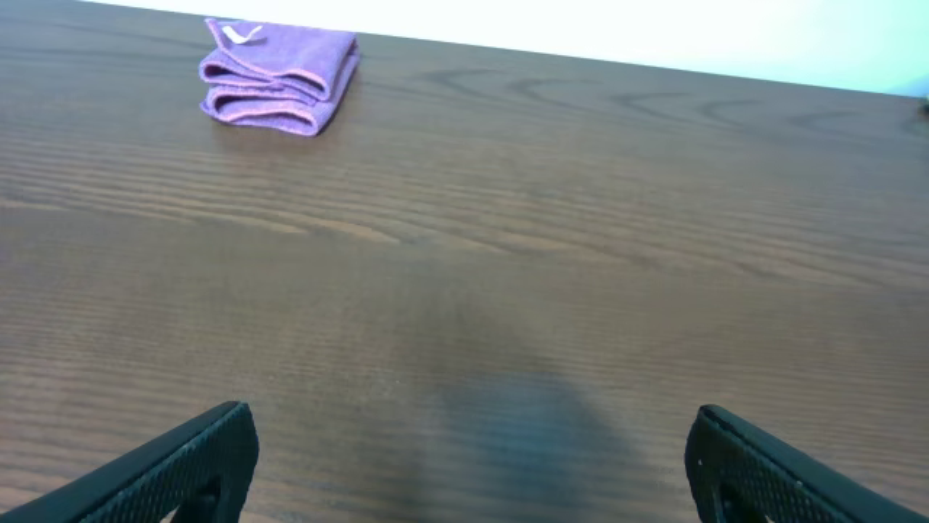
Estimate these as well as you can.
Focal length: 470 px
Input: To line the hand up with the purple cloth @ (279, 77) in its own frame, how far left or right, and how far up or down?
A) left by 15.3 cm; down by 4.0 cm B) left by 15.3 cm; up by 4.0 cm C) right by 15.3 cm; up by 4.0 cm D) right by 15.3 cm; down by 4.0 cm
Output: B) left by 15.3 cm; up by 4.0 cm
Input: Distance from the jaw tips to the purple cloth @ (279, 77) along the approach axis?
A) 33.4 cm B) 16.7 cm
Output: A) 33.4 cm
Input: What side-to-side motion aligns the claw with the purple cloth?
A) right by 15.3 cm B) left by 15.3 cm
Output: B) left by 15.3 cm
